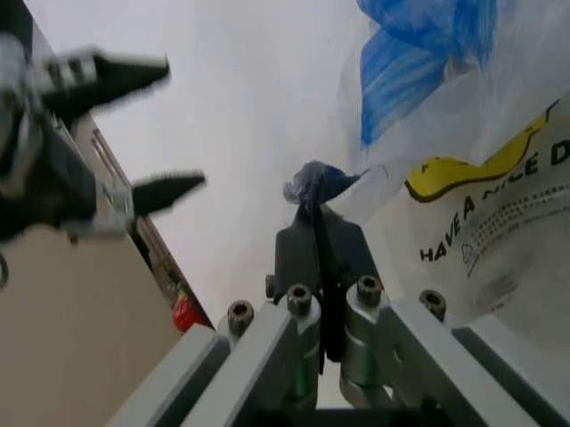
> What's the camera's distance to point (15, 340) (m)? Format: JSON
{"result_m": 1.412}
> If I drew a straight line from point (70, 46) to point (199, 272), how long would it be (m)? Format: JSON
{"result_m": 0.540}
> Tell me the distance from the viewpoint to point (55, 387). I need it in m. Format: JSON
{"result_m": 1.480}
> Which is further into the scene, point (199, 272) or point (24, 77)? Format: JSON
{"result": "point (199, 272)"}
